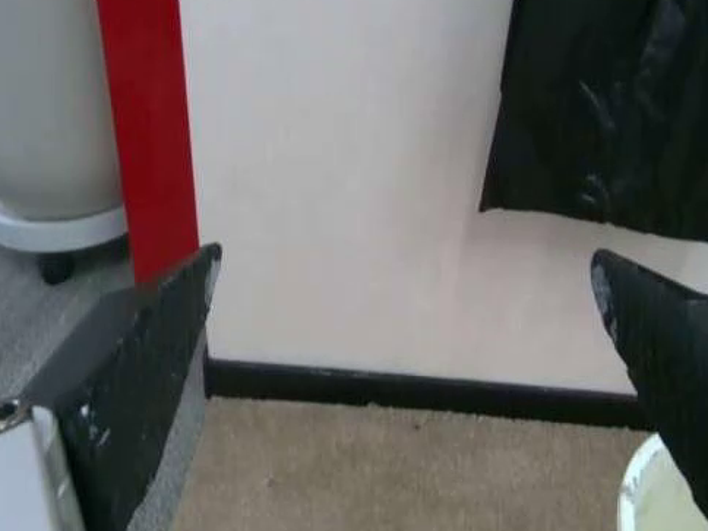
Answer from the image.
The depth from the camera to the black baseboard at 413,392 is 76.0 centimetres.
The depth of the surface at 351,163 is 61.6 centimetres.
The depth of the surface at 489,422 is 77.1 centimetres.
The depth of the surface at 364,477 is 68.7 centimetres.
